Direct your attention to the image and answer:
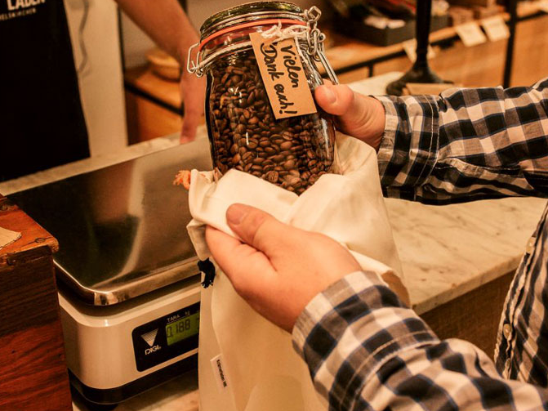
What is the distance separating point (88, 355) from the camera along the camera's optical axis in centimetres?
86

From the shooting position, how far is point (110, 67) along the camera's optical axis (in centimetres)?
286

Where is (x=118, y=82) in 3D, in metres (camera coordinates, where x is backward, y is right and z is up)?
(-2.90, -0.56, 0.44)

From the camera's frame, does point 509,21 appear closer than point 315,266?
No

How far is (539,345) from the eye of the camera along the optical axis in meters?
0.67

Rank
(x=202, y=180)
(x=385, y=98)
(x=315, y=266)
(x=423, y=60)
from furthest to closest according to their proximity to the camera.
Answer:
1. (x=423, y=60)
2. (x=385, y=98)
3. (x=202, y=180)
4. (x=315, y=266)

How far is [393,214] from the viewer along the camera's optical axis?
4.30ft

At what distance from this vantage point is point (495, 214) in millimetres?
1328

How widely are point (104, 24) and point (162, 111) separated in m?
0.36

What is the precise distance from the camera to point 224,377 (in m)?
0.85

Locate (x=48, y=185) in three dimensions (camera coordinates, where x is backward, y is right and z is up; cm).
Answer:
(-113, -31, 3)

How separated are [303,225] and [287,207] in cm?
3

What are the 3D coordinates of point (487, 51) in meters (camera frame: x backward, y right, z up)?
(-3.54, 0.94, 0.68)

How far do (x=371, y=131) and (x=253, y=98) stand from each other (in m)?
0.24

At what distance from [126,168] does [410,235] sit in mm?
441

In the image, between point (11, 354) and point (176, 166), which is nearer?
point (11, 354)

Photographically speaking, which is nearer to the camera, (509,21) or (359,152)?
(359,152)

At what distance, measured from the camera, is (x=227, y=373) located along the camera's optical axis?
0.82 meters

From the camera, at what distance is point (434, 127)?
0.98 meters

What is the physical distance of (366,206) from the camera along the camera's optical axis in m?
0.76

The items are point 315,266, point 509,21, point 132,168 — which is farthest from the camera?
point 509,21

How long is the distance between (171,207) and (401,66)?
226 centimetres

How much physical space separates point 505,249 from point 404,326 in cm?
65
